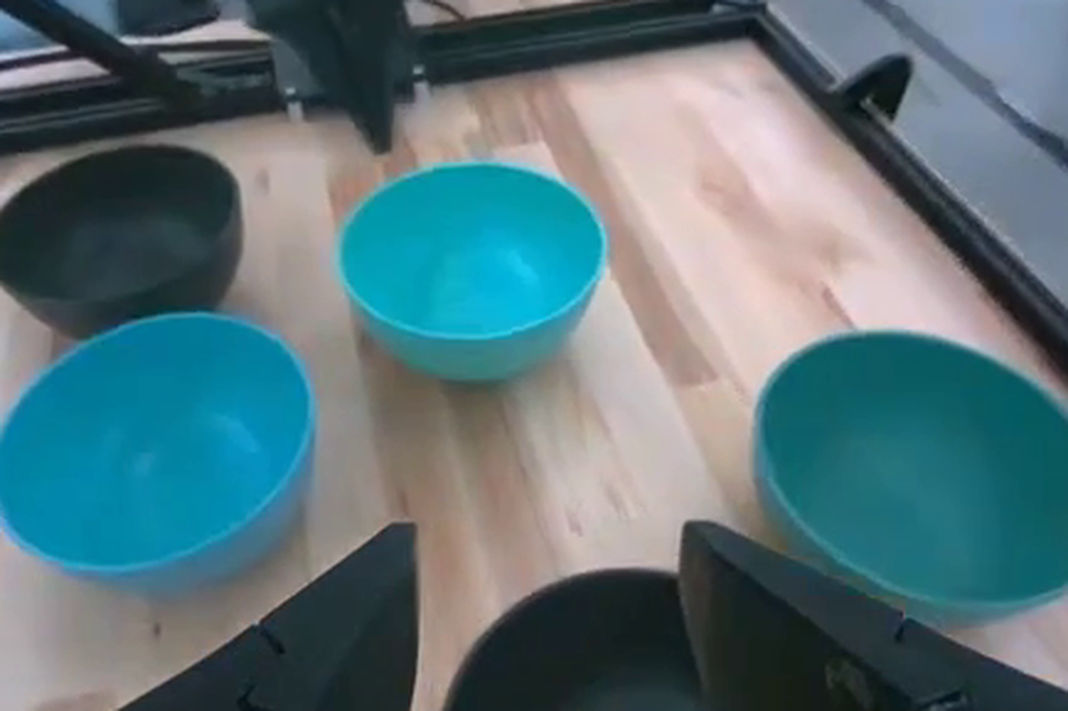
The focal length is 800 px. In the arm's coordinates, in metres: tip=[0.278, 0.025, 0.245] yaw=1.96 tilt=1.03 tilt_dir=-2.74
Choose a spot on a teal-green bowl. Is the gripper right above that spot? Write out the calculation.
Teal-green bowl: at (933, 468)
Where the gripper would land: below the image
Error right in the image ~ 0.218 m
Error up in the image ~ 0.178 m
Image right, in the arm's axes = (cos(yaw), sin(yaw)) = (cos(1.96), sin(1.96)) = (-0.379, 0.925)
Image up, in the arm's axes = (-sin(yaw), cos(yaw)) = (-0.925, -0.379)
Move = error right * image right + error up * image up = 0.218 * (-0.379, 0.925) + 0.178 * (-0.925, -0.379) = (-0.247, 0.134) m
New position = tip + move = (0.278, 0.025) + (-0.247, 0.134) = (0.031, 0.159) m
Length of the move = sqrt((-0.247)**2 + 0.134**2) = 0.281 m
Lined up (within 0.02 m)? 0.281 >= 0.02, so no
